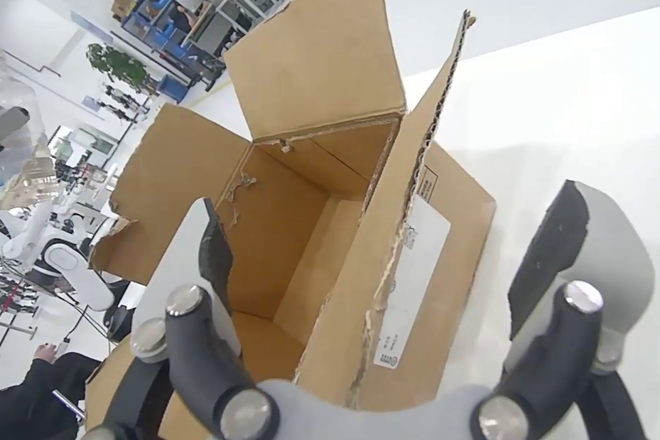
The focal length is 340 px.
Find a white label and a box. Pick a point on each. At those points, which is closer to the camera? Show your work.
White label: pixel (425, 227), depth ≈ 27.5 cm
Box: pixel (315, 224), depth ≈ 56.0 cm
Comparison: 27.5 < 56.0
Closer: white label
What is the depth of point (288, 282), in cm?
53.6
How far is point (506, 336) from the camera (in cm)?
29.2
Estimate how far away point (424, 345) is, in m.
0.287
